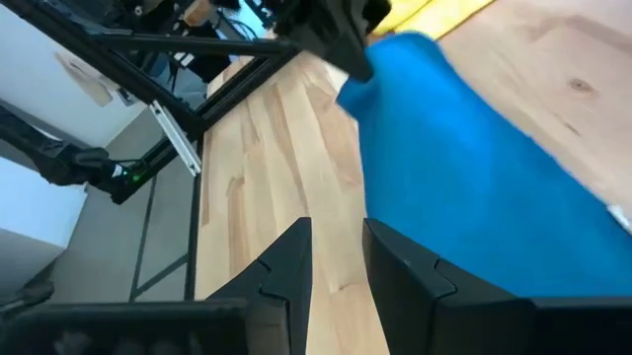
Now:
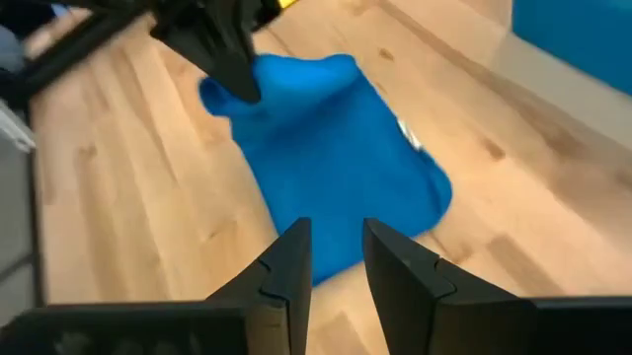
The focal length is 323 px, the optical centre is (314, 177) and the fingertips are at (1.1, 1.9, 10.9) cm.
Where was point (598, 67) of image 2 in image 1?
out of view
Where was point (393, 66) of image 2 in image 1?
[593, 100]
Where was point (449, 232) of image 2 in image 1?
out of view
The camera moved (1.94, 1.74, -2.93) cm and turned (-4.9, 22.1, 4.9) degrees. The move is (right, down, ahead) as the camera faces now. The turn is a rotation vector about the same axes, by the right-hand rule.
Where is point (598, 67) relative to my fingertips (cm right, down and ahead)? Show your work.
Match in image 1: out of view, so can't triangulate
Depth by eye ≈ 24.2 cm
Right of the camera ≈ 21.6 cm
Down from the camera ≈ -8.3 cm
Offset = (right, down, depth) − fingertips = (21.6, -8.3, 24.2) − (1.1, 1.9, 10.9) = (20.5, -10.2, 13.3) cm
If I closed now, would that point be between the fingertips? no
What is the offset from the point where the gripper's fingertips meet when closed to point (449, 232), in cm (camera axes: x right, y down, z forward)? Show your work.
Match in image 1: out of view, so can't triangulate
Depth by eye ≈ 24.1 cm
Right of the camera = (x − centre x) × depth ÷ focal length = (449 − 314) × 24.1 ÷ 323 = 10.1 cm
Down from the camera = (y − centre y) × depth ÷ focal length = (232 − 177) × 24.1 ÷ 323 = 4.1 cm
Offset = (right, down, depth) − fingertips = (10.1, 4.1, 24.1) − (1.1, 1.9, 10.9) = (9.0, 2.2, 13.2) cm
If I closed now, would that point be between the fingertips? no
